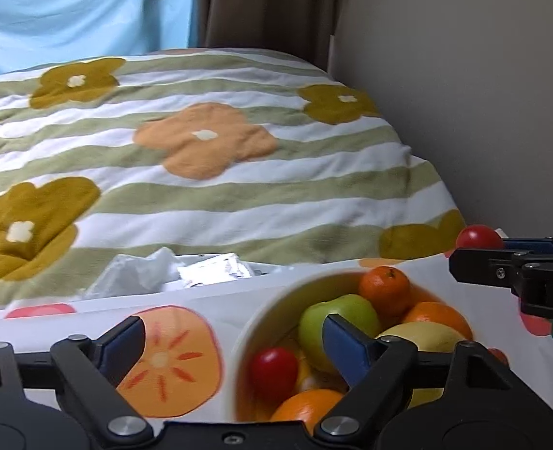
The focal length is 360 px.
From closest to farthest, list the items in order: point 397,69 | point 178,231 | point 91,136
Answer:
point 178,231, point 91,136, point 397,69

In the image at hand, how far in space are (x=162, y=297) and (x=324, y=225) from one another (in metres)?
0.367

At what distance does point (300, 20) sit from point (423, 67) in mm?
568

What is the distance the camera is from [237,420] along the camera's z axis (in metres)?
0.176

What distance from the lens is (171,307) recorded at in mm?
259

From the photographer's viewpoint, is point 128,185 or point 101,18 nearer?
point 128,185

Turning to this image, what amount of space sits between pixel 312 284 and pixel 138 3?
135.5cm

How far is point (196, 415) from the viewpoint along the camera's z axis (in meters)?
0.202

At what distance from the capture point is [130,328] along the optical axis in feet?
0.400

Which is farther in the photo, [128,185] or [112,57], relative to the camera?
[112,57]

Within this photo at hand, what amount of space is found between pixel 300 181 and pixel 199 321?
1.544 feet

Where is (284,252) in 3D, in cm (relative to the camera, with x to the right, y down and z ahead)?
(1.2, 4.2, 54.7)

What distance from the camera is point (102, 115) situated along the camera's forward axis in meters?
0.747

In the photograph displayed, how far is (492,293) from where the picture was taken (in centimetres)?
31.4

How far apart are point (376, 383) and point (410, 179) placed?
2.313 ft

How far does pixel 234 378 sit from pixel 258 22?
51.66 inches

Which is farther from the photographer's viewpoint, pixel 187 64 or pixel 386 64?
pixel 386 64

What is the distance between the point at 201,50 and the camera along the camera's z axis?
1055 mm

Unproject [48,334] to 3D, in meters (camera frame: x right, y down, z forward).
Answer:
(-0.165, 0.080, 0.217)

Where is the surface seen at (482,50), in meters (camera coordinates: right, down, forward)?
(0.522, -0.431, 0.714)

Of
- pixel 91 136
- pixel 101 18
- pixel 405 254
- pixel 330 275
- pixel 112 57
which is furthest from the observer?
pixel 101 18

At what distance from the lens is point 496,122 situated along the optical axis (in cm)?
73.8

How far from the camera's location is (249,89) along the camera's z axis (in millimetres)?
908
